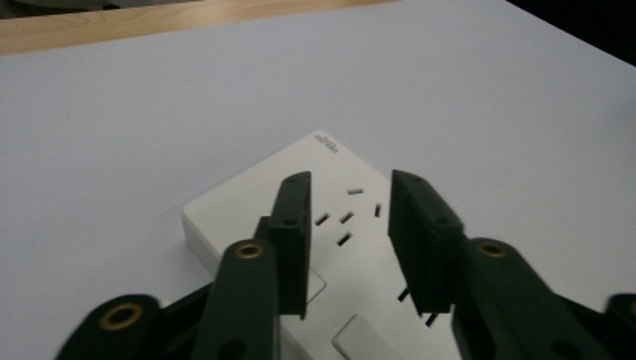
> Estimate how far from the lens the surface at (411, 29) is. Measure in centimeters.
34.6 centimeters
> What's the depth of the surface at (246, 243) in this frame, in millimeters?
71 millimeters
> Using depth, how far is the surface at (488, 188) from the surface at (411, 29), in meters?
0.219 meters
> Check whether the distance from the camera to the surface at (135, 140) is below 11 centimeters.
Nope
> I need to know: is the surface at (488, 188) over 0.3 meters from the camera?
Nope
